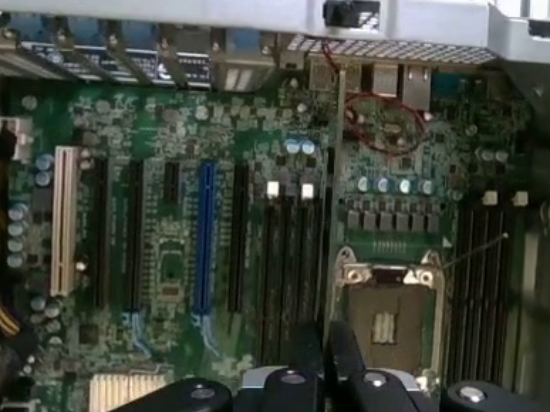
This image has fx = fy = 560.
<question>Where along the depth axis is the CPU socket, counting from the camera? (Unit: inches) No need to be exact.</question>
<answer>14 inches</answer>
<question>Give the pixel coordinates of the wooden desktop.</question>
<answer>Can't see any wooden desktop</answer>
